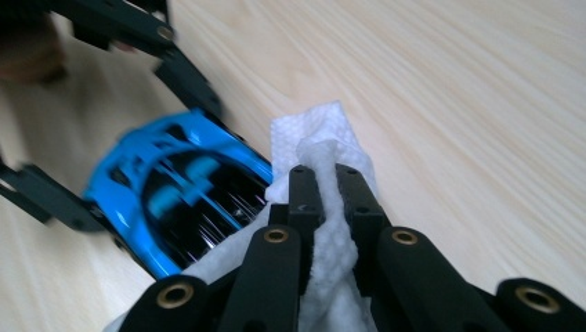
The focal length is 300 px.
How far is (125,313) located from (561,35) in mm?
314

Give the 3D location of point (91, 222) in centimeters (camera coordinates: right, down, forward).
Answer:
(-7.9, 2.2, 11.8)

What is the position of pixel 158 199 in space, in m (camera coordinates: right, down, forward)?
(-0.055, 0.014, 0.122)

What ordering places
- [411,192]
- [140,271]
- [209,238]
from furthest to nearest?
[411,192]
[140,271]
[209,238]

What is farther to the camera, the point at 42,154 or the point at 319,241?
the point at 42,154

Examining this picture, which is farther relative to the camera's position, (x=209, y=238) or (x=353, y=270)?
(x=209, y=238)

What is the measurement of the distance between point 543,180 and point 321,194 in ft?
0.464

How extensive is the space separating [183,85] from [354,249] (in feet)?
0.380

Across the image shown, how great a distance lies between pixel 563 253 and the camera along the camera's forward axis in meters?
0.136

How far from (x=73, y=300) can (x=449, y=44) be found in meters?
0.257

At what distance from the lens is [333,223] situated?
7.5 cm

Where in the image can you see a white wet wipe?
(324, 139)

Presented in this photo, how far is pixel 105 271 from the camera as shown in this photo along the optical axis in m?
0.130

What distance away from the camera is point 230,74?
19.0 cm

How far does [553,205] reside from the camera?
148mm

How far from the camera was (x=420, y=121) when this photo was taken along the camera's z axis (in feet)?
0.567

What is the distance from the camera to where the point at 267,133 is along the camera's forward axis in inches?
6.61

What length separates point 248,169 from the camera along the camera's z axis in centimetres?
12.6
